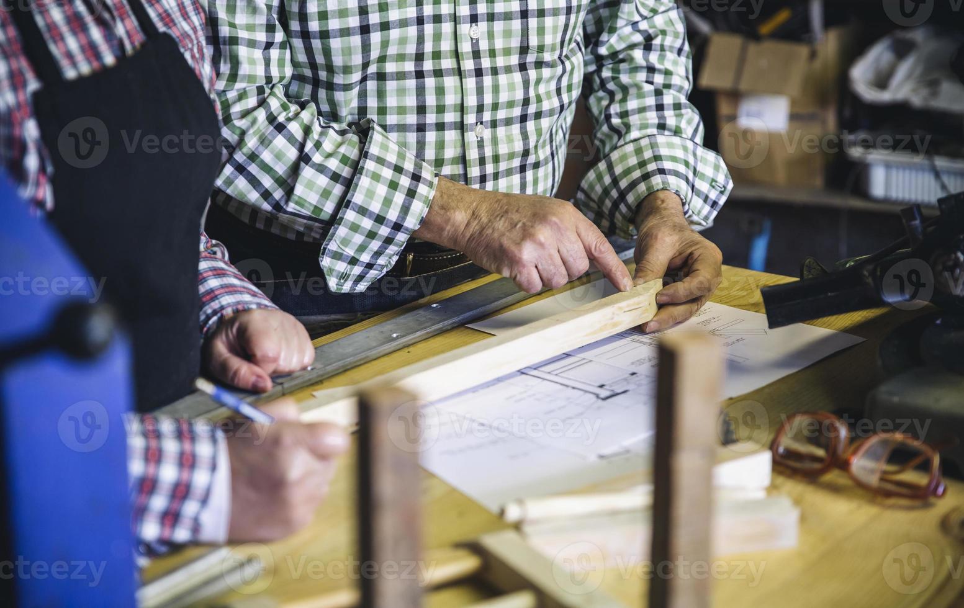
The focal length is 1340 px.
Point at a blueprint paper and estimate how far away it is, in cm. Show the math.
Pixel: (591, 401)
Endpoints: (421, 459), (861, 339)
Size in the image = √((861 - 421)² + (459 - 339)²) = 456 px
Real size ≈ 36.5 cm
Distance = focal length × real size / size in the image = 1340 × 36.5 / 456 = 107.3 cm
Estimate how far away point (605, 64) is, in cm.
160.3
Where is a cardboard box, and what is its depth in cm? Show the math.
Pixel: (777, 104)
Endpoints: (773, 41), (781, 185)
Size in the image = √((781 - 773)² + (185 - 41)²) = 144 px
Real size ≈ 29.1 cm
Distance = focal length × real size / size in the image = 1340 × 29.1 / 144 = 270.8 cm
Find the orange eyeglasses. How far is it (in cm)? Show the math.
Pixel: (859, 456)
Endpoints: (774, 437), (942, 479)
Size in the image = √((942 - 774)² + (479 - 437)²) = 173 px
Real size ≈ 12.7 cm
Distance = focal length × real size / size in the image = 1340 × 12.7 / 173 = 98.4 cm
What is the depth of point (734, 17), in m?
2.722
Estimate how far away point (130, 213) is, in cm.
101.6
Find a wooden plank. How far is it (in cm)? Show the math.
Pixel: (501, 353)
Endpoints: (301, 419), (655, 301)
Size in the image = √((655 - 301)² + (419 - 301)²) = 373 px
Real size ≈ 31.2 cm
Distance = focal length × real size / size in the image = 1340 × 31.2 / 373 = 112.1 cm
